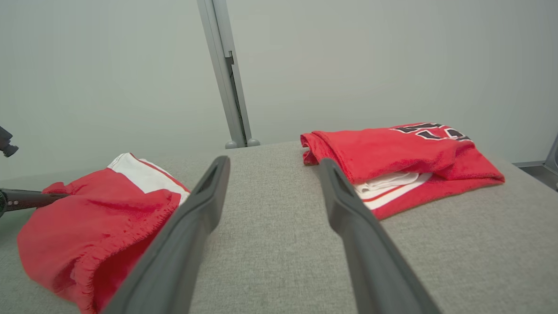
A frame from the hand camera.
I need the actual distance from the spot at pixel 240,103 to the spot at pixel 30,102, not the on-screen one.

I'd say 25.1 inches.

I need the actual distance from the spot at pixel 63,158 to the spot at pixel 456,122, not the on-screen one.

I'd say 50.0 inches.

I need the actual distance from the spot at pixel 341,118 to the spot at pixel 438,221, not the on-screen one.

I'd say 19.3 inches.

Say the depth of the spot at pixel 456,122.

The camera is 26.8 inches from the spot at pixel 456,122.

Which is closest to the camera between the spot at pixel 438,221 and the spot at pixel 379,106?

Going with the spot at pixel 438,221.

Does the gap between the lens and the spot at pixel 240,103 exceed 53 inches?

No.

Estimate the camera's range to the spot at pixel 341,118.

26.7 inches.

